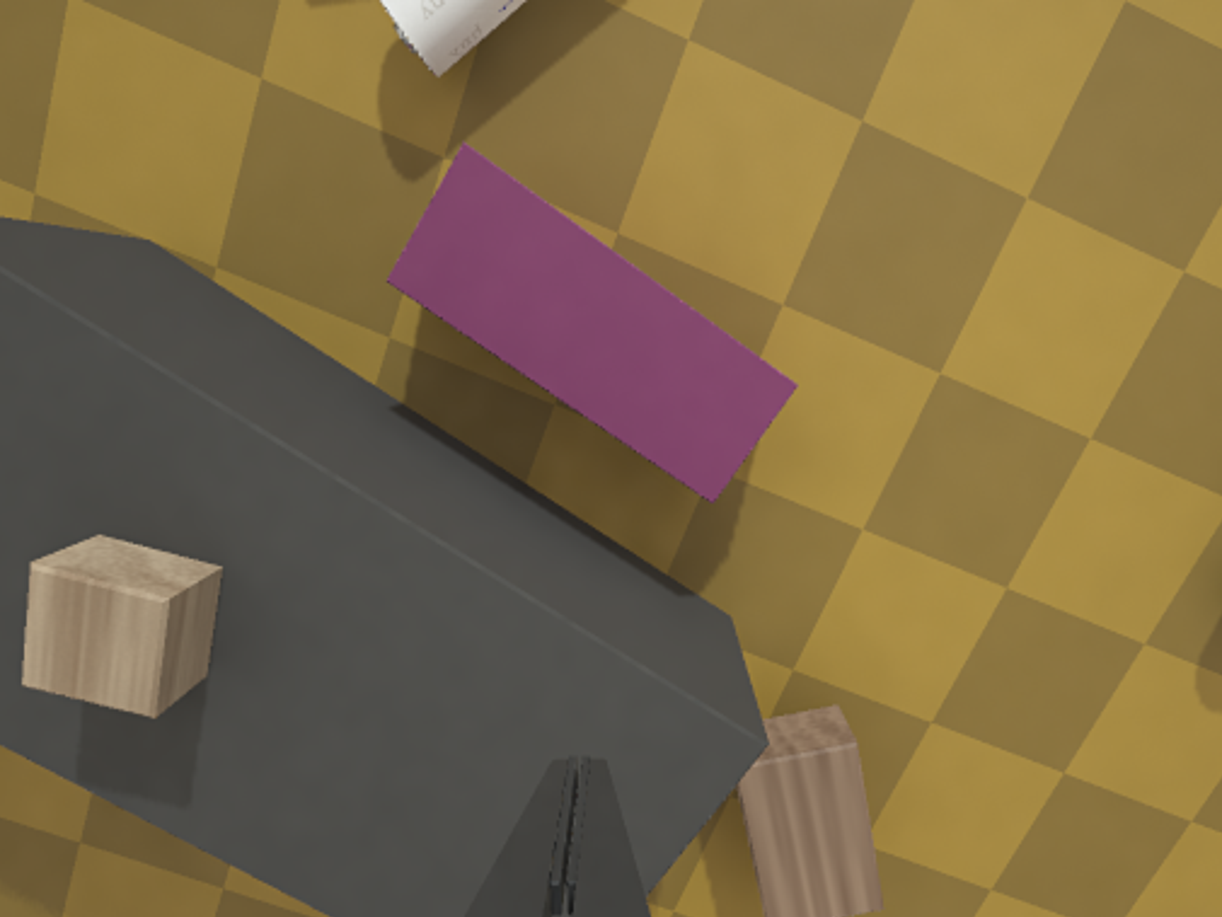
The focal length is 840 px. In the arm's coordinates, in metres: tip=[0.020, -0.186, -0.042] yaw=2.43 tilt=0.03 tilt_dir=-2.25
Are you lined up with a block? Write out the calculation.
Block: pixel (589, 325)
Where the gripper would land: (595, 659)
Offset right in the picture ≈ -0.001 m
Offset up in the picture ≈ 0.066 m
Picture right, in the arm's axes = (cos(yaw), sin(yaw)) = (cos(2.43), sin(2.43)) = (-0.757, 0.653)
Picture up, in the arm's axes = (-sin(yaw), cos(yaw)) = (-0.653, -0.757)
Move = offset right × picture right + offset up × picture up = -0.001 × (-0.757, 0.653) + 0.066 × (-0.653, -0.757) = (-0.042, -0.051) m
Target = tip + move = (0.020, -0.186) + (-0.042, -0.051) = (-0.022, -0.237) m
Distance to move = √((-0.042)² + (-0.051)²) = 0.066 m
Lined up (within 0.02 m)? 0.066 ≥ 0.02, so no
